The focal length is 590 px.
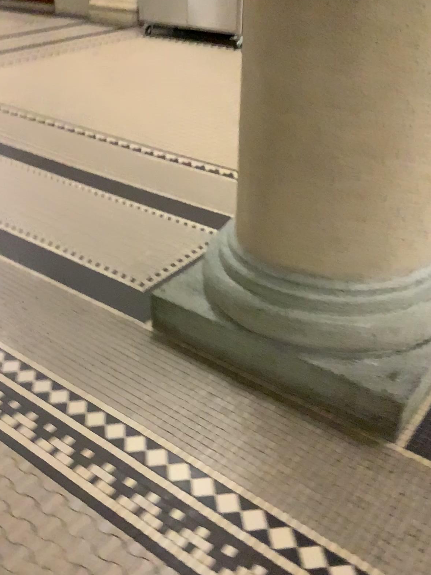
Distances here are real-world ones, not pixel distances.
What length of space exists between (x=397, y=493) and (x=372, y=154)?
682 mm

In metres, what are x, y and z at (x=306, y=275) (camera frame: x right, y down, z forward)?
(0.21, -0.03, 1.37)

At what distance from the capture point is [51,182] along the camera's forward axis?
8.44 ft

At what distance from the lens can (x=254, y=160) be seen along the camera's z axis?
1350mm

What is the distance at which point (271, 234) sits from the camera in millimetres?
1382

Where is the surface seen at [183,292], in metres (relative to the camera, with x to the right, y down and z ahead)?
(-0.09, 0.01, 1.60)

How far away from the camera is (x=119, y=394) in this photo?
4.62 ft

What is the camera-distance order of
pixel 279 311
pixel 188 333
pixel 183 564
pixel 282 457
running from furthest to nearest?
pixel 188 333 > pixel 279 311 > pixel 282 457 > pixel 183 564

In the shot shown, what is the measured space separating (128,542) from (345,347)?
24.8 inches

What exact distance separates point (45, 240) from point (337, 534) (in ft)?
4.74

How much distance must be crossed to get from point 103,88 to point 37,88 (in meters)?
0.45

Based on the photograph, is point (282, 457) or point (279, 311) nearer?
point (282, 457)

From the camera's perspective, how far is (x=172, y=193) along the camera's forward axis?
96.5 inches

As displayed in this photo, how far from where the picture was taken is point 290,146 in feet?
4.08

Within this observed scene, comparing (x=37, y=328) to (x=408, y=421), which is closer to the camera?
(x=408, y=421)

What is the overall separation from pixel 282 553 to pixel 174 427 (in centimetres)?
38

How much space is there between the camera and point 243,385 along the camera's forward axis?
57.0 inches

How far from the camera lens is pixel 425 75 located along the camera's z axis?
1123mm

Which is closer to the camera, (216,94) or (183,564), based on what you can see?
(183,564)

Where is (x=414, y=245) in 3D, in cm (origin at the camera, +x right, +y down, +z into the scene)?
(45, -10, 135)

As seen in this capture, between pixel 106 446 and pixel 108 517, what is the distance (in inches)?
7.2

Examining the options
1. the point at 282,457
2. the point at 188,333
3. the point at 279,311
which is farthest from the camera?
the point at 188,333

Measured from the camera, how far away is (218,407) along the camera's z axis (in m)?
1.38
